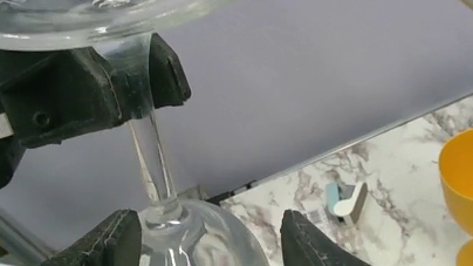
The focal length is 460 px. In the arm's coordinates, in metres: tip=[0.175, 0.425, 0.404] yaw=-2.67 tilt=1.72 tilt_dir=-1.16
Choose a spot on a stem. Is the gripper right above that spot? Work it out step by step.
Stem: at (125, 53)
Where the gripper would land: (209, 221)
Offset right in the picture ≈ 0.005 m (measured parallel to the ground, though from here the point appears left of the landing spot)
Offset up in the picture ≈ 0.001 m
Picture right, in the arm's axes = (cos(yaw), sin(yaw)) = (cos(-2.67), sin(-2.67)) = (-0.891, -0.454)
Picture up, in the arm's axes = (-sin(yaw), cos(yaw)) = (0.454, -0.891)
Move = offset right × picture right + offset up × picture up = 0.005 × (-0.891, -0.454) + 0.001 × (0.454, -0.891) = (-0.004, -0.003) m
New position = tip + move = (0.175, 0.425) + (-0.004, -0.003) = (0.171, 0.422) m
Length of the move = √((-0.004)² + (-0.003)²) = 0.005 m
Lined up (within 0.02 m)? 0.005 < 0.02, so yes
